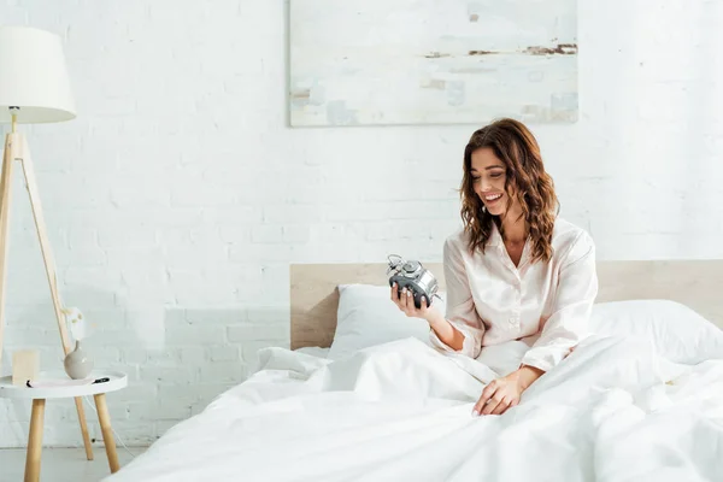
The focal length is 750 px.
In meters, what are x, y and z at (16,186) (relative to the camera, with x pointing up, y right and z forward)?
(0.22, -1.36, 2.94)

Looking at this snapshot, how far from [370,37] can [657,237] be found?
1331 mm

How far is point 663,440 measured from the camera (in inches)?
41.6

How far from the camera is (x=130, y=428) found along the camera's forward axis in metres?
2.93

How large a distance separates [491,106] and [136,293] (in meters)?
1.55

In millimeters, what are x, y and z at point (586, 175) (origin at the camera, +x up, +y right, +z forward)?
(250, 856, 2838)

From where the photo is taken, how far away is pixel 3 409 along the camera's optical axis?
2.96 metres

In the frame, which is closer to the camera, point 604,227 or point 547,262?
point 547,262

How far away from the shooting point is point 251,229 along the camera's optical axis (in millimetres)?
2902

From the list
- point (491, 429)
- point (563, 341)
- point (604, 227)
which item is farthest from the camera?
point (604, 227)

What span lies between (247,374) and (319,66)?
48.3 inches

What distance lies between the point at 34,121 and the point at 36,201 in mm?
363

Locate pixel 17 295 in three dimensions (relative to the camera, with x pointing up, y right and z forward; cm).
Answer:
(-22, -135, 293)

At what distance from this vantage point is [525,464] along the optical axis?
105 cm

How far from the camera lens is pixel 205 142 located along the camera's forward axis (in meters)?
2.91

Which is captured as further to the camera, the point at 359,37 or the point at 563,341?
the point at 359,37

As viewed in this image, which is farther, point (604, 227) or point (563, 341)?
point (604, 227)

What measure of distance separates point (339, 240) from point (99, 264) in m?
0.95

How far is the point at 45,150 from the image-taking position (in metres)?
2.93

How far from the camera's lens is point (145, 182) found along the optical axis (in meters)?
2.91

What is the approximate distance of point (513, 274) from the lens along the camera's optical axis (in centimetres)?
197

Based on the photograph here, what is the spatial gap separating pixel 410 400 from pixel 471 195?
76cm

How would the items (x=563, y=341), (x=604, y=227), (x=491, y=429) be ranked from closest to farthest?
(x=491, y=429) < (x=563, y=341) < (x=604, y=227)
